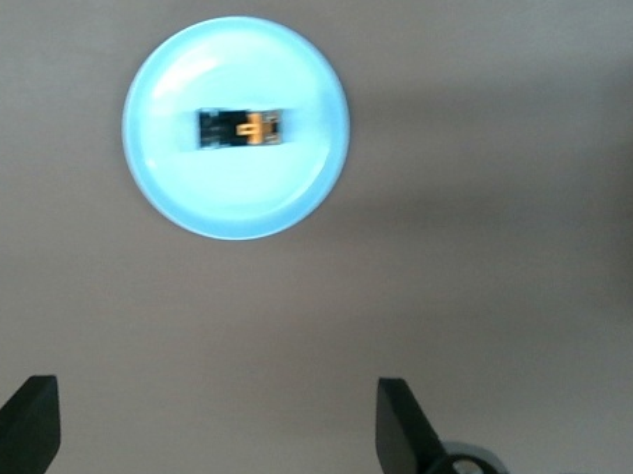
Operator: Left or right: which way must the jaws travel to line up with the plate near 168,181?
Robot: My answer: left.
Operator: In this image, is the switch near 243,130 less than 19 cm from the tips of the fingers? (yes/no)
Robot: No
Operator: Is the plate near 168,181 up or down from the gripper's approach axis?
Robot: The gripper should go up.
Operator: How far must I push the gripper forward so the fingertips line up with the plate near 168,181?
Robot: 316 mm from the fingertips.
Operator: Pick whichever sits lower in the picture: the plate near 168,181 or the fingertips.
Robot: In the picture, the fingertips appear lower than the plate near 168,181.
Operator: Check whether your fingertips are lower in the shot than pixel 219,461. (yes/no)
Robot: No.
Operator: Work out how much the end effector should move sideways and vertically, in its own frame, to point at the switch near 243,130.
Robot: It's 3 mm right and 97 mm up.
